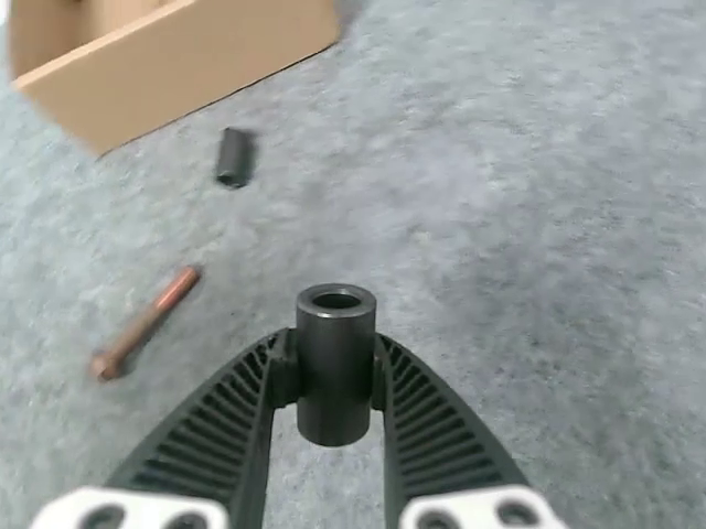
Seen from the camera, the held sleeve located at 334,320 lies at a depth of 11.6 centimetres.
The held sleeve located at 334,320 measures 1.7 centimetres across.
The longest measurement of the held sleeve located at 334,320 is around 4.2 centimetres.
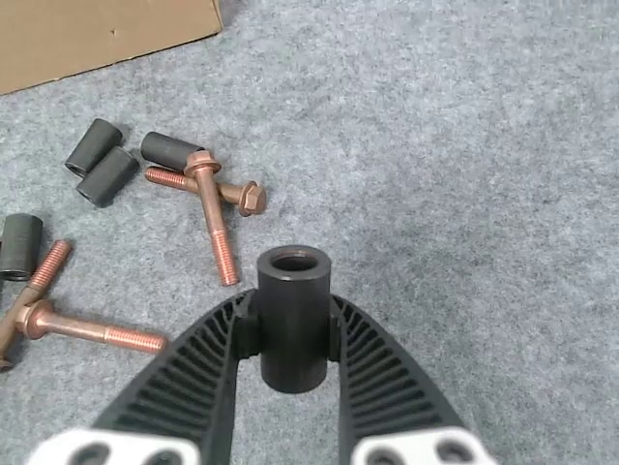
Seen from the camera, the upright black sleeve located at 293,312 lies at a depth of 11.7 centimetres.
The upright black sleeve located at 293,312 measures 2.0 centimetres across.
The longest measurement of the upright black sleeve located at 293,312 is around 4.3 centimetres.
